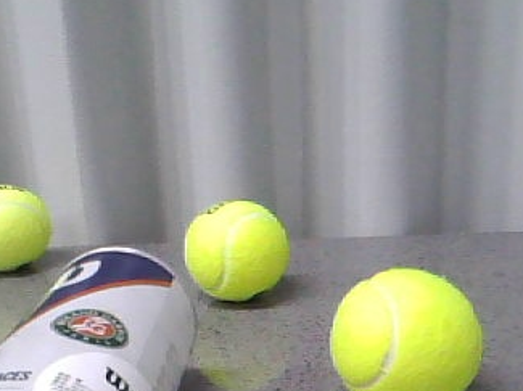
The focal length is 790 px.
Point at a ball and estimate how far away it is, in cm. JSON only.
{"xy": [407, 341], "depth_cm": 32.9}
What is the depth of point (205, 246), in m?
0.49
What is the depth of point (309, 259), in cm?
60.2
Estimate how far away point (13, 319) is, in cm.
50.8
